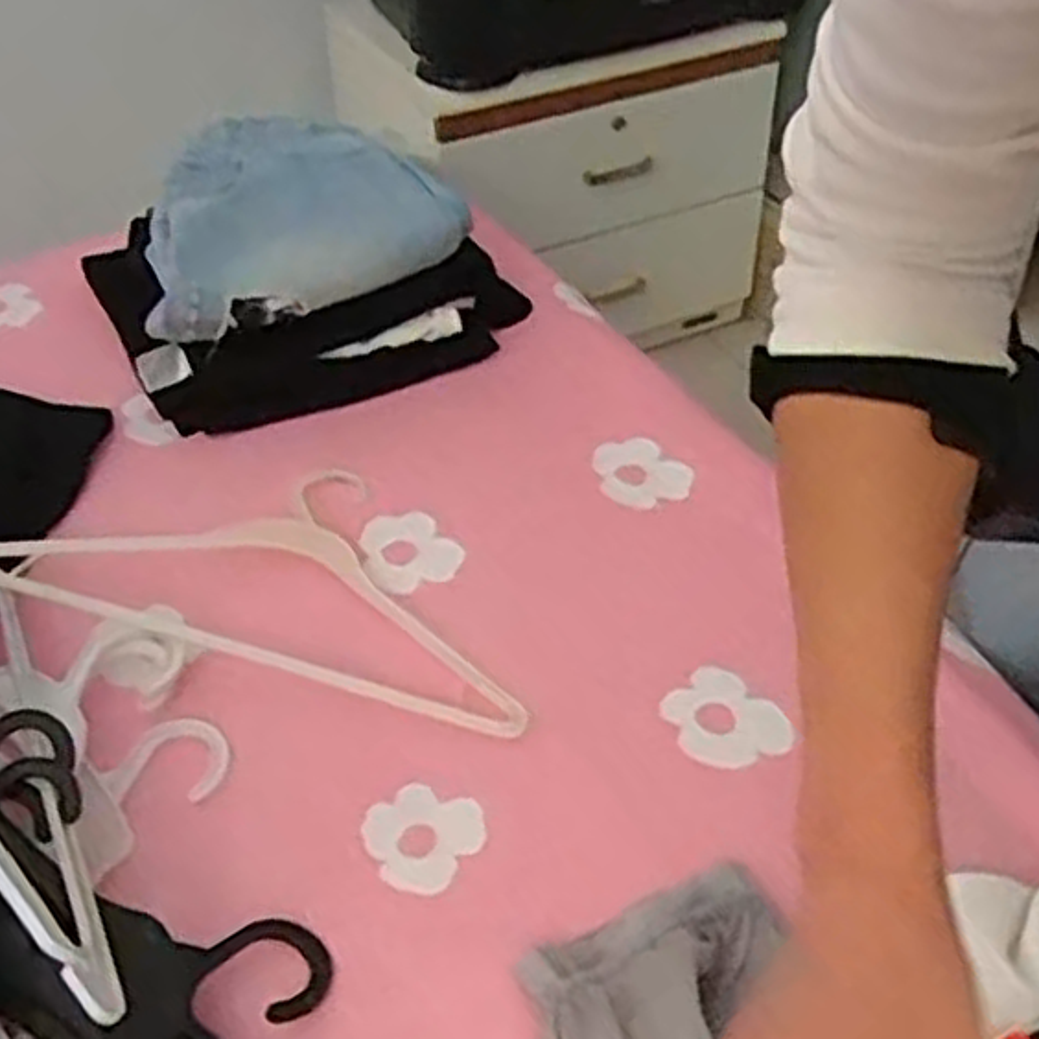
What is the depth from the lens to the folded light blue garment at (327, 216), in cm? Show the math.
Edge pixels: (145, 324), (471, 230)
Physical span across the line of sight ≈ 27.7 cm
Apparent span = √((471 - 145)² + (324 - 230)²) = 339 px
Focal length ≈ 1180 px
Depth = focal length · physical span / apparent span = 1180 · 27.7 / 339 = 96.4 cm
